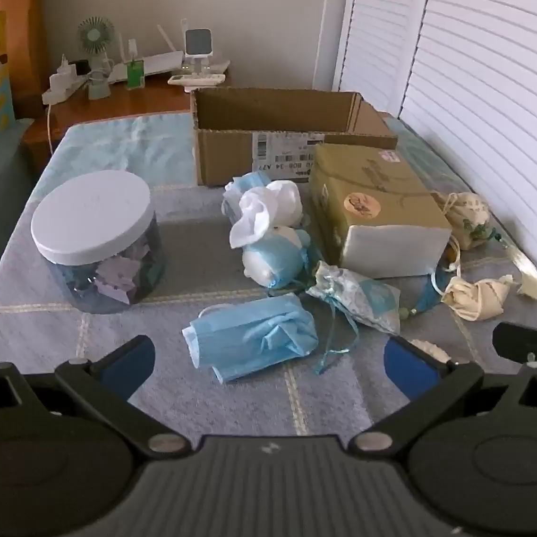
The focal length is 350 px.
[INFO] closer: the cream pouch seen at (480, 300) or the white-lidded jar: the white-lidded jar
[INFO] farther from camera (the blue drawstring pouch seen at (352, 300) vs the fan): the fan
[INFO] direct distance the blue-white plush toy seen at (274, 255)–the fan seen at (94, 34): 75.7 cm
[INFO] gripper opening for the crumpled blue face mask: 4.6 cm
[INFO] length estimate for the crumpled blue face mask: 8.3 cm
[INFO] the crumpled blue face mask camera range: 21.6 cm
